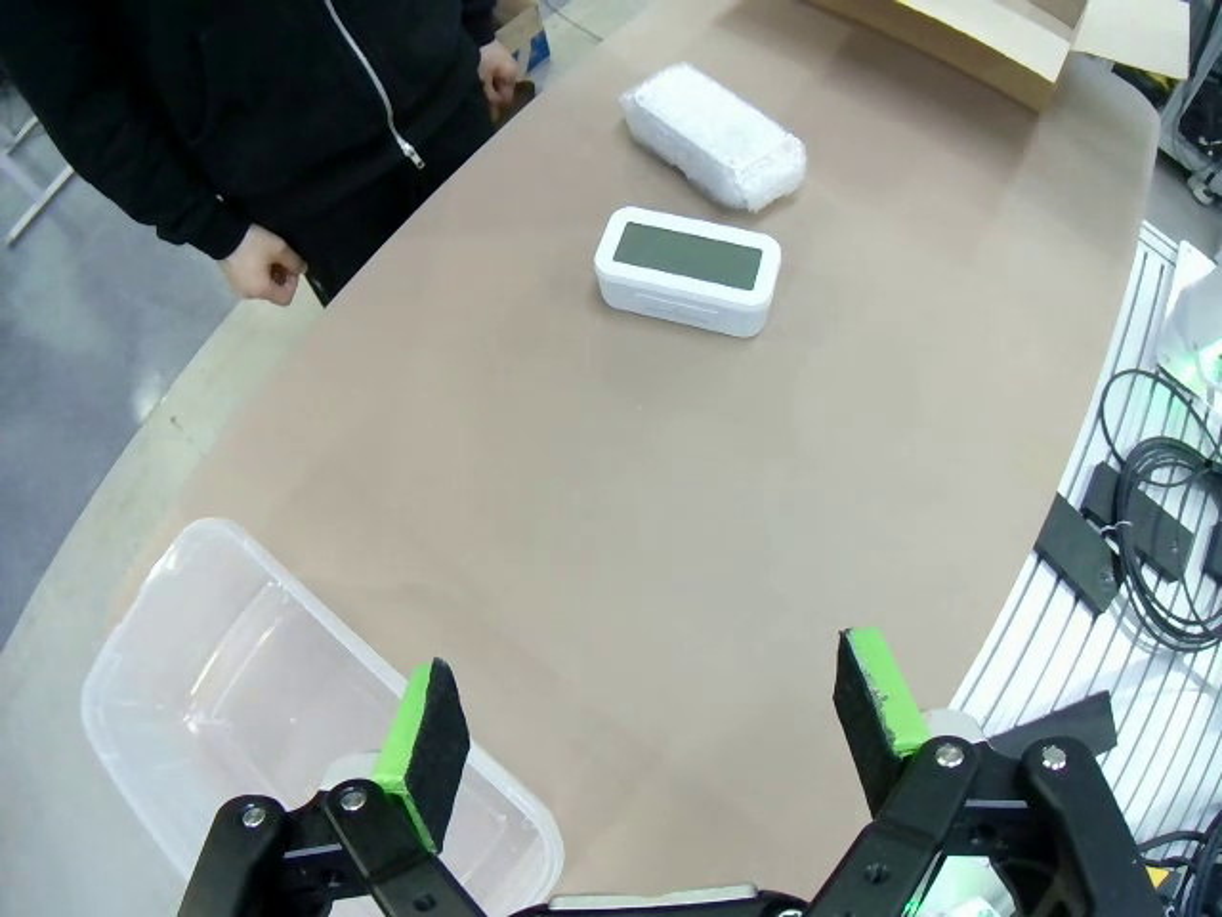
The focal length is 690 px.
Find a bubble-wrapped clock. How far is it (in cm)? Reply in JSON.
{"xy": [713, 136], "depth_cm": 52.9}
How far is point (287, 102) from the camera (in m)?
0.535
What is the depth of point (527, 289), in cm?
55.6
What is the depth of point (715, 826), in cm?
41.7
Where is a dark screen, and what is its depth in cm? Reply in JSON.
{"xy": [692, 270], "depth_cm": 49.6}
